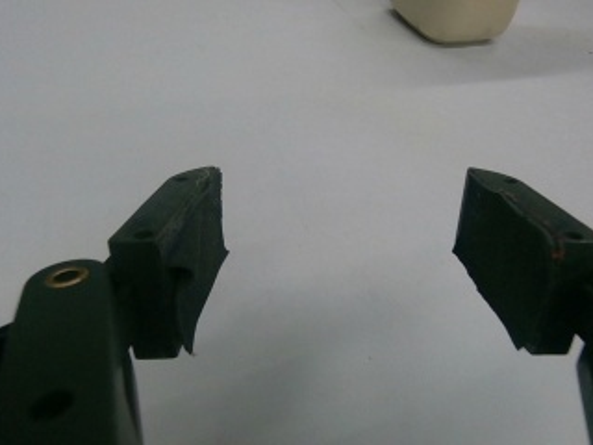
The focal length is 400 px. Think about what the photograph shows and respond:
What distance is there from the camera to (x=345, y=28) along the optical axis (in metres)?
0.305

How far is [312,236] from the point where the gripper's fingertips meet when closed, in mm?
61

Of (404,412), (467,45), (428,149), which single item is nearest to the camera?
(404,412)

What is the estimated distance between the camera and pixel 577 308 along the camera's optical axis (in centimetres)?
7.4

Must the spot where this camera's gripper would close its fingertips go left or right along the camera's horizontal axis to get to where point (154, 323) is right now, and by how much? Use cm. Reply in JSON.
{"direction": "left", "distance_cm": 3.9}

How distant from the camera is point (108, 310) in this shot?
0.065 m

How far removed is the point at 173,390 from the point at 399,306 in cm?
8.2

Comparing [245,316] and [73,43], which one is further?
[73,43]

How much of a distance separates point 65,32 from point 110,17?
1.27 inches

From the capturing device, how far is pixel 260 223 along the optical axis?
16.9 cm

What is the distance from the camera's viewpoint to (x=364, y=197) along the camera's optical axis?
0.186m

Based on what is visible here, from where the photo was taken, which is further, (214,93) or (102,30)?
(102,30)

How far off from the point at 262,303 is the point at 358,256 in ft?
0.145

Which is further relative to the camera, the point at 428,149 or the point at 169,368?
the point at 428,149

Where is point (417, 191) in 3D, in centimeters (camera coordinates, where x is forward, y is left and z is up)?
(19.2, -5.9, 1.5)

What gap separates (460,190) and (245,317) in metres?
0.125

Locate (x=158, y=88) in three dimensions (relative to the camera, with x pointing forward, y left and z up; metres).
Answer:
(0.225, 0.075, 0.074)

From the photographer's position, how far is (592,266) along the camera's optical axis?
0.071 m

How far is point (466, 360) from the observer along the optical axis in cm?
13.7

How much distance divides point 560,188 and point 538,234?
6.38 inches

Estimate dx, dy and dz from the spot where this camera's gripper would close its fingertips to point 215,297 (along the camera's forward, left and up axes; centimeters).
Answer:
(3.7, 4.0, -3.1)

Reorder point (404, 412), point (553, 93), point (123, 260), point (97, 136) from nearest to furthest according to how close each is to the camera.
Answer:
point (123, 260)
point (404, 412)
point (97, 136)
point (553, 93)

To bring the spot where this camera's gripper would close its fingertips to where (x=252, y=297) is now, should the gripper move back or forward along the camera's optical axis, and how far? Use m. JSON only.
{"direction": "forward", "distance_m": 0.039}

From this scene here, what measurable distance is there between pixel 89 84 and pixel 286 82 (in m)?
0.107

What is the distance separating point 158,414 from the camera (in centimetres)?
11.8

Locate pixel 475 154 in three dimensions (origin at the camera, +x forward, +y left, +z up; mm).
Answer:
(217, -99, 38)

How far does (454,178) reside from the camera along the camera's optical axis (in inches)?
7.95
